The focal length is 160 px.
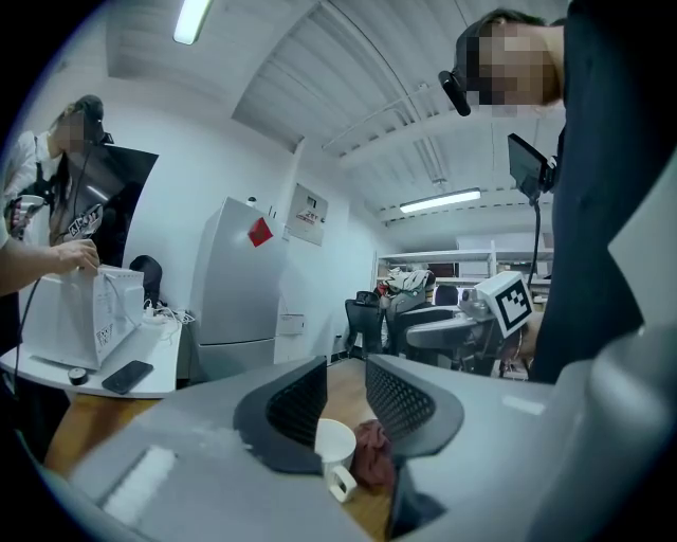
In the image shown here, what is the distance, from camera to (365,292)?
1.770 m

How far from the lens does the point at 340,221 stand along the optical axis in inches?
80.31

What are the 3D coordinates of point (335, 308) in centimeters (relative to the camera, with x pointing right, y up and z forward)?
(-9.5, -43.3, 206.7)

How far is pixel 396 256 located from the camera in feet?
9.104

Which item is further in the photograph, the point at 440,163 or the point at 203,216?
the point at 440,163

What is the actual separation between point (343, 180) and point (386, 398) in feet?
8.043

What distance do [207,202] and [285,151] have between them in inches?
42.77

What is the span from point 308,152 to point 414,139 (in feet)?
3.959

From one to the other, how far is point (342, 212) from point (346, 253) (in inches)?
23.95

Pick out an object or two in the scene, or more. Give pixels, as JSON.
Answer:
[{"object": "mug", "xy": [334, 444]}]

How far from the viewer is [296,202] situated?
5.064 feet

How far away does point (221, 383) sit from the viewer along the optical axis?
0.060 metres

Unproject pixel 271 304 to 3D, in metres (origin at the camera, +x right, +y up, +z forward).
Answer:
(-0.492, -0.197, 1.031)

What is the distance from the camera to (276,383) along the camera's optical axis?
6.8cm

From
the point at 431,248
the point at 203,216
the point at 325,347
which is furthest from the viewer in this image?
the point at 431,248

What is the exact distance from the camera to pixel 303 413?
7.6cm

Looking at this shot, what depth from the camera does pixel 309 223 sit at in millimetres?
1674
